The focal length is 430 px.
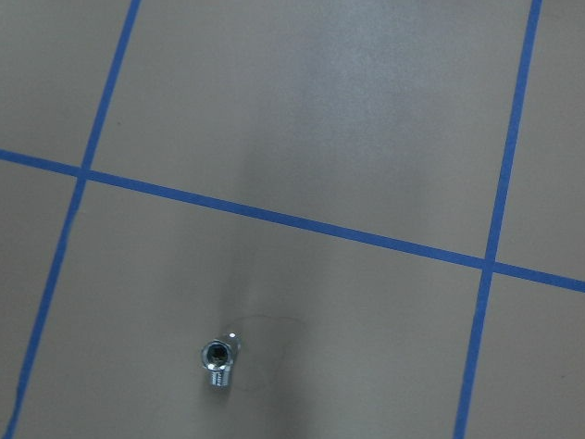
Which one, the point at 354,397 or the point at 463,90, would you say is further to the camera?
the point at 463,90

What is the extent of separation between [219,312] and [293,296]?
0.236 feet

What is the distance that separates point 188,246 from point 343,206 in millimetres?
156

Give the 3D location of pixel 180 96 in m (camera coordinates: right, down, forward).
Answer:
(-0.114, -0.125, 0.434)

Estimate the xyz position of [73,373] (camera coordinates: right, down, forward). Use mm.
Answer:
(-207, 146, 404)

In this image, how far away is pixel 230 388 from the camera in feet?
1.30

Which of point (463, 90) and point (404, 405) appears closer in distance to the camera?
point (404, 405)

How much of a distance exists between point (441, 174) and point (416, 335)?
15.6cm

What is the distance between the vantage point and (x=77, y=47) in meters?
0.44

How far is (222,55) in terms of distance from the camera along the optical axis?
43.7cm

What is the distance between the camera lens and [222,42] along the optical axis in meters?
0.44

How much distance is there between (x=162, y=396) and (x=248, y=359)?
0.286 ft

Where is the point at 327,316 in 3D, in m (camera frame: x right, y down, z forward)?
(0.033, 0.091, 0.402)

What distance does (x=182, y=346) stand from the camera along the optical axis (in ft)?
1.32

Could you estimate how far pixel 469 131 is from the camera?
418 millimetres

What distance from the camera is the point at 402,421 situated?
15.27 inches

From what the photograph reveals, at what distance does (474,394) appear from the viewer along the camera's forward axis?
1.274 feet

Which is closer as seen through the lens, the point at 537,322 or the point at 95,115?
the point at 537,322

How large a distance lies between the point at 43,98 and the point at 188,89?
0.15 meters

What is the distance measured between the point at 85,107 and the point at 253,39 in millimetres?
185

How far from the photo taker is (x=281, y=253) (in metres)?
0.41
